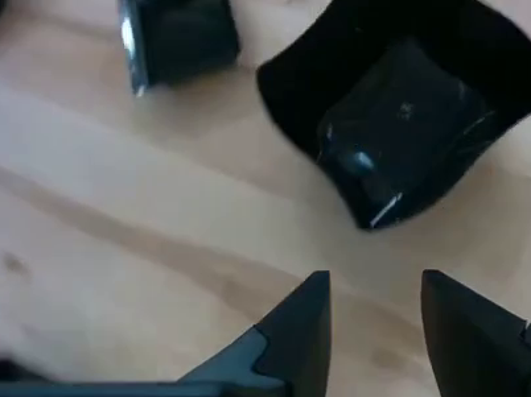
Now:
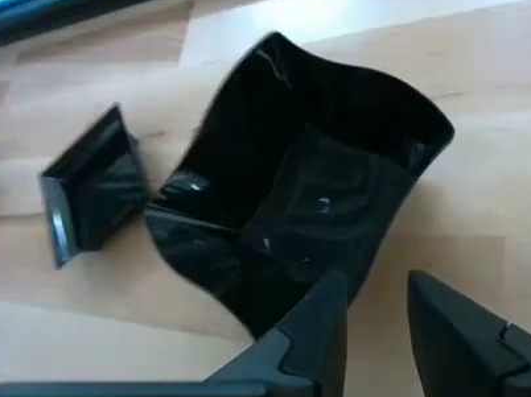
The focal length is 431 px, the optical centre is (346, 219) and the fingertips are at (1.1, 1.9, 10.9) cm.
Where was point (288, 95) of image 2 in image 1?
[407, 5]
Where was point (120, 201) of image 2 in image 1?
[206, 44]
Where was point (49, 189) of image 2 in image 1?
[128, 7]
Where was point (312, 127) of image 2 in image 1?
[414, 39]
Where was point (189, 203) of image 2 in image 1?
[288, 75]
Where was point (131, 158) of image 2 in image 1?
[221, 0]
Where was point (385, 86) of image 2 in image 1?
[508, 34]
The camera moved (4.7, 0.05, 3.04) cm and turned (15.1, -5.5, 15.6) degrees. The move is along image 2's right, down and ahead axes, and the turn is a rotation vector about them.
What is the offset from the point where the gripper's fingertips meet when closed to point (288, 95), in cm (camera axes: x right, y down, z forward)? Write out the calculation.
Match in image 1: (407, 5)
Lens distortion: small
With the camera's turn undone = (407, 5) rotated by (-15.1, 5.5, -15.6) degrees = (401, 117)
Parallax in x = 401 − 288 = 113 px
Pixels from centre = 401 − 346 = 55 px
Depth = (focal length × move right − pixels from centre × move ahead) / parallax = (431 × 4.7 − 55 × 3.04) / 113 = (2025.7 − 167.2) / 113 = 1858.5 / 113 = 16.4 cm
Right of the camera = (x − centre x) × depth / focal length = (288 − 346) × 16.4 / 431 = -2.2 cm
Down from the camera = (y − centre y) × depth / focal length = (95 − 219) × 16.4 / 431 = -4.7 cm
Offset = (right, down, depth) − fingertips = (-2.2, -4.7, 16.4) − (1.1, 1.9, 10.9) = (-3.3, -6.6, 5.5) cm
Between the fingers? no
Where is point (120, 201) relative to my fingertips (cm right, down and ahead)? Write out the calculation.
Match in image 1: (206, 44)
Lens distortion: small
With the camera's turn undone = (206, 44) rotated by (-15.1, 5.5, -15.6) degrees = (233, 202)
Parallax in x = 233 − 120 = 113 px
Pixels from centre = 233 − 346 = -113 px
Depth = (focal length × move right − pixels from centre × move ahead) / parallax = (431 × 4.7 − (-113) × 3.04) / 113 = (2025.7 − (-343.52)) / 113 = 2369.22 / 113 = 21.0 cm
Right of the camera = (x − centre x) × depth / focal length = (120 − 346) × 21.0 / 431 = -11.0 cm
Down from the camera = (y − centre y) × depth / focal length = (201 − 219) × 21.0 / 431 = -0.9 cm
Offset = (right, down, depth) − fingertips = (-11.0, -0.9, 21.0) − (1.1, 1.9, 10.9) = (-12.1, -2.8, 10.1) cm
Between the fingers? no
